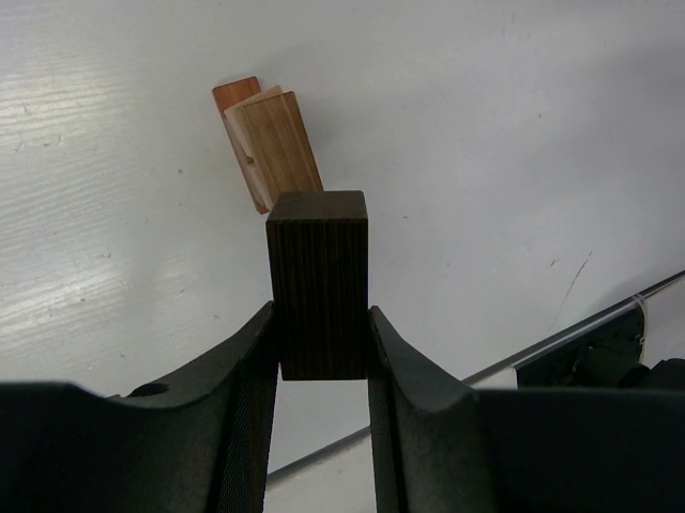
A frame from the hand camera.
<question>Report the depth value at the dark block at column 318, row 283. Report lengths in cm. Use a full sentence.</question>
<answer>Relative to the camera, the dark block at column 318, row 283 sits at a depth of 12.9 centimeters.</answer>
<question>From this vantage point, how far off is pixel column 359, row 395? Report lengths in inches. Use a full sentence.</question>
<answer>In camera coordinates, pixel column 359, row 395 has a depth of 15.6 inches.</answer>
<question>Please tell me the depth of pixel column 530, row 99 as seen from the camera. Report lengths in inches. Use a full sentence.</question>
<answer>Pixel column 530, row 99 appears at a camera distance of 14.9 inches.</answer>
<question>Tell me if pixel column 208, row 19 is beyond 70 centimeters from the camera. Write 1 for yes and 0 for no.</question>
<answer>0</answer>
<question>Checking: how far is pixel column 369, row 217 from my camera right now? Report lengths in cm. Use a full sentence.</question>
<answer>Relative to the camera, pixel column 369, row 217 sits at a depth of 35.1 centimeters.</answer>
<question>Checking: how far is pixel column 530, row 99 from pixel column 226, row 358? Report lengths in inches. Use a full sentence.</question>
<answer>The straight-line distance between pixel column 530, row 99 and pixel column 226, row 358 is 15.2 inches.</answer>
